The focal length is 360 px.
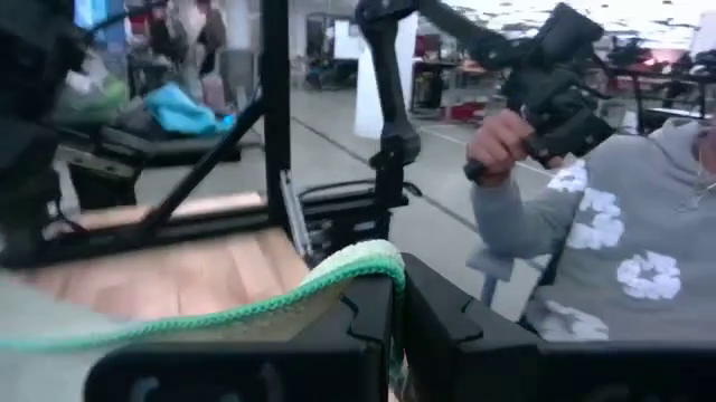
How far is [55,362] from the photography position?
1.199 feet

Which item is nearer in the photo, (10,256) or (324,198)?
(10,256)

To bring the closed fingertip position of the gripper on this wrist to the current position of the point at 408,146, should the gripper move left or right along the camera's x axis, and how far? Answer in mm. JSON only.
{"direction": "right", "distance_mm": 83}

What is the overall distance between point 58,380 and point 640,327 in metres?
0.66

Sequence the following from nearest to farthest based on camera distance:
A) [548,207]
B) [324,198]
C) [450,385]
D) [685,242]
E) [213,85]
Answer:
1. [450,385]
2. [685,242]
3. [548,207]
4. [324,198]
5. [213,85]

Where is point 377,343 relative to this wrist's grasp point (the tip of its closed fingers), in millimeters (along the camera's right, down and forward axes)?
(-8, 3, -52)

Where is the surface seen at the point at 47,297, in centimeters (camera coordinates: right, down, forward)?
(-40.7, 12.1, 46.5)

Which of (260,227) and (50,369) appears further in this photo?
(260,227)

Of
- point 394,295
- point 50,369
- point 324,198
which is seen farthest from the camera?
point 324,198

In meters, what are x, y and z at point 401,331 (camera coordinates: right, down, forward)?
(0.010, 0.032, 0.093)

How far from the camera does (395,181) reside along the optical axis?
0.77 meters

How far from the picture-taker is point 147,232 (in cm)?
58.7

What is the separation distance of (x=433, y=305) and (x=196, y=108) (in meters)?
1.00

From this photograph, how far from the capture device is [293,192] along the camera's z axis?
2.064 ft

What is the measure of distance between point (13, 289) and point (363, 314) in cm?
62.0

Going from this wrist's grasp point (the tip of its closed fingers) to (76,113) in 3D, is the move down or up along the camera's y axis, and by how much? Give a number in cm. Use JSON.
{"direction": "up", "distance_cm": 21.1}

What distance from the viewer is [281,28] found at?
1.767ft

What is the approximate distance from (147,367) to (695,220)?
0.59m

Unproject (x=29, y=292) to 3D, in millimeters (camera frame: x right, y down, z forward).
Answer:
(-438, 115, 474)

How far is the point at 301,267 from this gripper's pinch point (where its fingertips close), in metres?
0.48

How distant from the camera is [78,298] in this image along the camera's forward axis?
18.42 inches

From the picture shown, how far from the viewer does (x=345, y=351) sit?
34mm

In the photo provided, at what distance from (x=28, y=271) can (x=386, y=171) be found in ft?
1.98

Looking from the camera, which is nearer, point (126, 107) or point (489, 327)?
point (489, 327)

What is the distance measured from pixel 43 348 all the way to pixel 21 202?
19.5 centimetres

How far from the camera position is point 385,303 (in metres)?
0.07

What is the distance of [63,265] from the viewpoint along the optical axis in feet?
1.73
